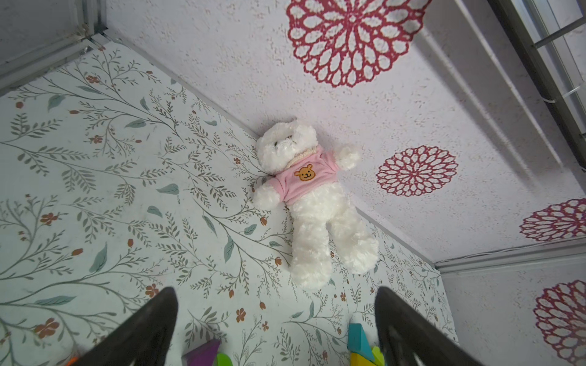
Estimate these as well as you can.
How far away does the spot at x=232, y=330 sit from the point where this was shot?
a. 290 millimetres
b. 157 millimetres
a. 290 millimetres
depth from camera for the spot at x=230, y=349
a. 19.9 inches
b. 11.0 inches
b. 11.0 inches
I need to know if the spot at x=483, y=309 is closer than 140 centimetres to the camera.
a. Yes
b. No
a. Yes
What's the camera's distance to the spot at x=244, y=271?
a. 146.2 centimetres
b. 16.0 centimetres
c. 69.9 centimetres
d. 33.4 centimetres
d. 33.4 centimetres
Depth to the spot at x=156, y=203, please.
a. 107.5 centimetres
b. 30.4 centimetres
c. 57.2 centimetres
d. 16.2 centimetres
b. 30.4 centimetres
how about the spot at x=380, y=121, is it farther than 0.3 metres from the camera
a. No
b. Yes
b. Yes
